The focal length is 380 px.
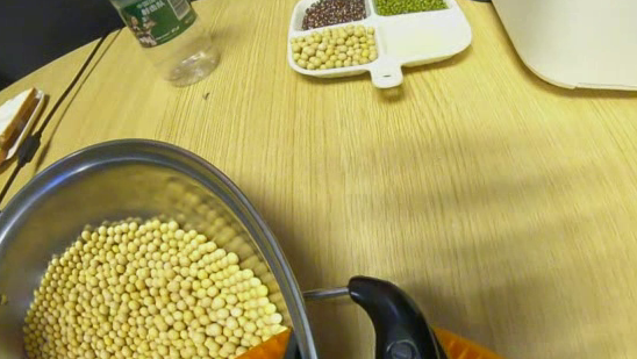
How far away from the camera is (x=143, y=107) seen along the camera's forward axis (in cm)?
33.3

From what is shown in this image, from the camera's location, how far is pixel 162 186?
19.7cm

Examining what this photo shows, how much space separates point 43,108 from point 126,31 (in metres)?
0.18

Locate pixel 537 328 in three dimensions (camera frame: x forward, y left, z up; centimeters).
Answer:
(15.1, -10.7, -8.6)

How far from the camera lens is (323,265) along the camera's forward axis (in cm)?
20.2

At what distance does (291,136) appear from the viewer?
26.2cm

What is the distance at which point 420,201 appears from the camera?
0.686 feet

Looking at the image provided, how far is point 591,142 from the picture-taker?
0.652ft

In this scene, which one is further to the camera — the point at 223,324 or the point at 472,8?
the point at 472,8

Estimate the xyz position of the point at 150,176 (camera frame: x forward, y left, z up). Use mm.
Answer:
(194, 94, 2)

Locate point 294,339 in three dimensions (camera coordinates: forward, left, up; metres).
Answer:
(0.130, 0.010, -0.068)

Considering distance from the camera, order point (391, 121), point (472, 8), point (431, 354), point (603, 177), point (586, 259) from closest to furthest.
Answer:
1. point (431, 354)
2. point (586, 259)
3. point (603, 177)
4. point (391, 121)
5. point (472, 8)

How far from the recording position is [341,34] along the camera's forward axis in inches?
11.20

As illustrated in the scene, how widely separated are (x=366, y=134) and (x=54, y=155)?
336 mm

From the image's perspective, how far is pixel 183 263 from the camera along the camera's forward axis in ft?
0.69

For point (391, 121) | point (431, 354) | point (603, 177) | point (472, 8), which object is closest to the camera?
point (431, 354)

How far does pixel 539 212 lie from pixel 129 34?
550mm

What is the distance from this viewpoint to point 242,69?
1.066 ft

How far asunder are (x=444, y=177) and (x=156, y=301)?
0.635 feet

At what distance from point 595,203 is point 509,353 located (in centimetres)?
11.1

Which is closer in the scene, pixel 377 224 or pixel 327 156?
pixel 377 224

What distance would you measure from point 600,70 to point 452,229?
0.16 m

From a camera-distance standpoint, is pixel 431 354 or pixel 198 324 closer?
pixel 431 354
